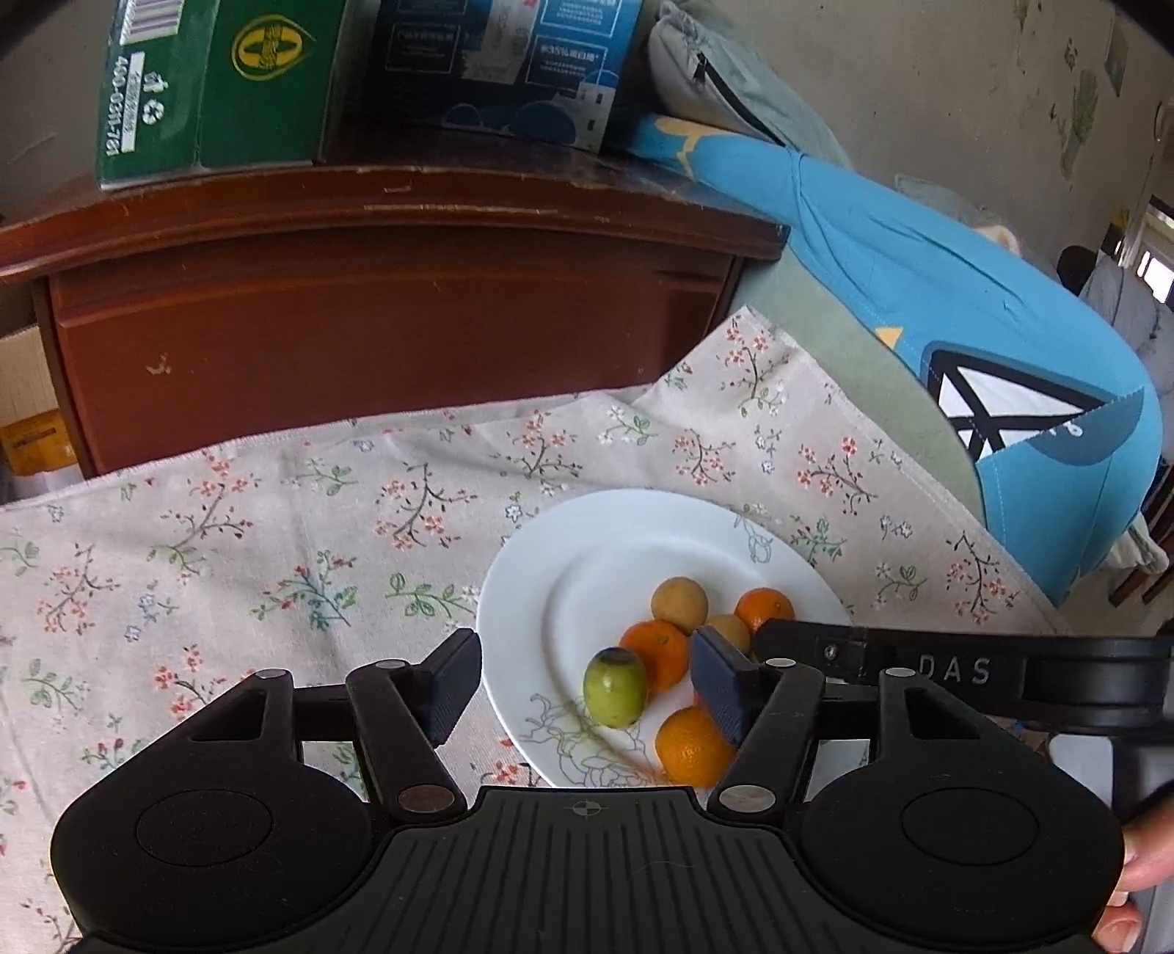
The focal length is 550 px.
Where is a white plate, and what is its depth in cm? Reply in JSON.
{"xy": [580, 574], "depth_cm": 28.1}
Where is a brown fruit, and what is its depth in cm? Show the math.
Position in the image: (679, 601)
Edge pixels: (656, 589), (707, 616)
Span in pixels = sqrt((707 - 656)^2 + (616 - 589)^2) = 58 px
Real span: about 2.8 cm
Distance = focal length * real span / span in pixels = 550 * 2.8 / 58 = 26.6 cm
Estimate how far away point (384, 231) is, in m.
0.238
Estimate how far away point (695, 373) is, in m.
0.386
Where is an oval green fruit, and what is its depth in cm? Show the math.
Position in the image: (613, 680)
Edge pixels: (583, 687), (646, 687)
Span in pixels = 646 - 583 = 63 px
Real span: about 2.6 cm
Distance = focal length * real span / span in pixels = 550 * 2.6 / 63 = 22.7 cm
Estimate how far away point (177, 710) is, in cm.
17.3
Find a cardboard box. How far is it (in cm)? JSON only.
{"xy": [511, 67], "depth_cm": 37.0}
